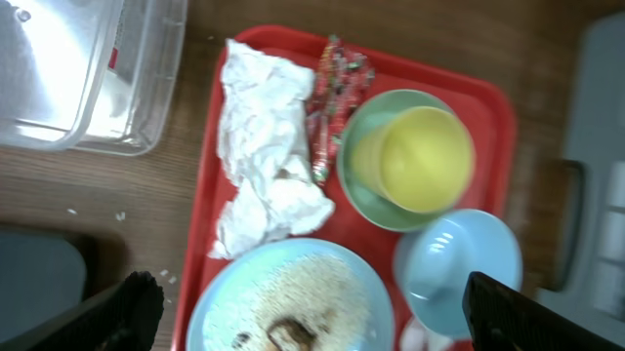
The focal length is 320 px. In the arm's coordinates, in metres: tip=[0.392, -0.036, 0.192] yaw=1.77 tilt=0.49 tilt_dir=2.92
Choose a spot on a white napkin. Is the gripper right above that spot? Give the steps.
White napkin: at (280, 206)
Going straight down, the gripper lands at: (266, 213)
Offset right in the image ≈ 0.011 m
Offset up in the image ≈ 0.006 m
Image right, in the arm's axes = (cos(yaw), sin(yaw)) = (cos(1.77), sin(1.77)) = (-0.198, 0.980)
Image up, in the arm's axes = (-sin(yaw), cos(yaw)) = (-0.980, -0.198)
Move = offset right · image right + offset up · image up = 0.011 · (-0.198, 0.980) + 0.006 · (-0.980, -0.198) = (-0.008, 0.010) m
Target = tip + move = (0.392, -0.036) + (-0.008, 0.010) = (0.384, -0.026) m
Length of the move = √((-0.008)² + 0.010²) = 0.013 m
Lined up (within 0.02 m)? 0.013 < 0.02, so yes
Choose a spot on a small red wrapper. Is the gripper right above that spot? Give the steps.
Small red wrapper: at (346, 74)
Going straight down, the gripper lands at: (266, 213)
Offset right in the image ≈ 0.070 m
Offset up in the image ≈ 0.125 m
Image right, in the arm's axes = (cos(yaw), sin(yaw)) = (cos(1.77), sin(1.77)) = (-0.198, 0.980)
Image up, in the arm's axes = (-sin(yaw), cos(yaw)) = (-0.980, -0.198)
Move = offset right · image right + offset up · image up = 0.070 · (-0.198, 0.980) + 0.125 · (-0.980, -0.198) = (-0.136, 0.044) m
Target = tip + move = (0.392, -0.036) + (-0.136, 0.044) = (0.256, 0.008) m
Length of the move = √((-0.136)² + 0.044²) = 0.143 m
Lined up (within 0.02 m)? 0.143 ≥ 0.02, so no
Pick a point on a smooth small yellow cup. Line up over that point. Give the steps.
Smooth small yellow cup: at (413, 157)
Going straight down, the gripper lands at: (266, 213)
Offset right in the image ≈ 0.107 m
Offset up in the image ≈ 0.048 m
Image right, in the arm's axes = (cos(yaw), sin(yaw)) = (cos(1.77), sin(1.77)) = (-0.198, 0.980)
Image up, in the arm's axes = (-sin(yaw), cos(yaw)) = (-0.980, -0.198)
Move = offset right · image right + offset up · image up = 0.107 · (-0.198, 0.980) + 0.048 · (-0.980, -0.198) = (-0.068, 0.095) m
Target = tip + move = (0.392, -0.036) + (-0.068, 0.095) = (0.324, 0.059) m
Length of the move = √((-0.068)² + 0.095²) = 0.117 m
Already lined up (within 0.02 m)? 0.117 ≥ 0.02, so no
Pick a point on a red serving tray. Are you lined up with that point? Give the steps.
Red serving tray: at (479, 102)
Going straight down, the gripper lands at: (266, 213)
Offset right in the image ≈ 0.222 m
Offset up in the image ≈ 0.111 m
Image right, in the arm's axes = (cos(yaw), sin(yaw)) = (cos(1.77), sin(1.77)) = (-0.198, 0.980)
Image up, in the arm's axes = (-sin(yaw), cos(yaw)) = (-0.980, -0.198)
Move = offset right · image right + offset up · image up = 0.222 · (-0.198, 0.980) + 0.111 · (-0.980, -0.198) = (-0.153, 0.196) m
Target = tip + move = (0.392, -0.036) + (-0.153, 0.196) = (0.239, 0.160) m
Length of the move = √((-0.153)² + 0.196²) = 0.249 m
Lined up (within 0.02 m)? 0.249 ≥ 0.02, so no
